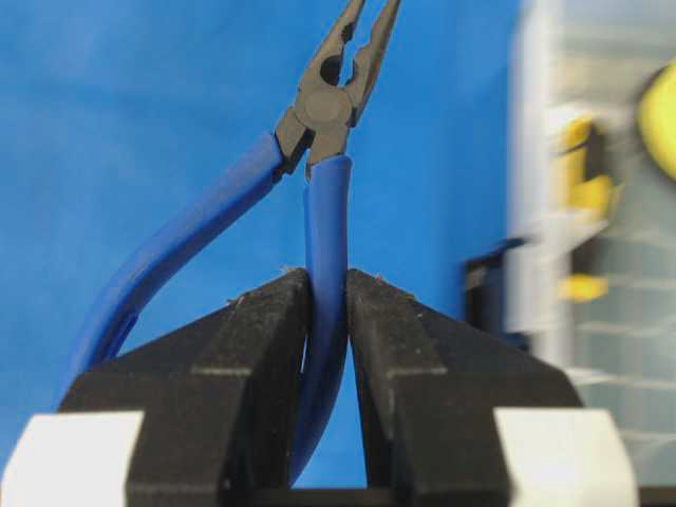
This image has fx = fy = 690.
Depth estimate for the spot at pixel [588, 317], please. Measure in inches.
12.7 inches

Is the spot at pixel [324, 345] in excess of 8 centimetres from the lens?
yep

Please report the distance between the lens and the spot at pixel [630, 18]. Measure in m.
0.355 metres

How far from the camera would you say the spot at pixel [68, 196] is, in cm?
36.4 centimetres

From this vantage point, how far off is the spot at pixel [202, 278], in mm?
348 millimetres

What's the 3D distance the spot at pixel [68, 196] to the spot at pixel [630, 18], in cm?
30.8 centimetres

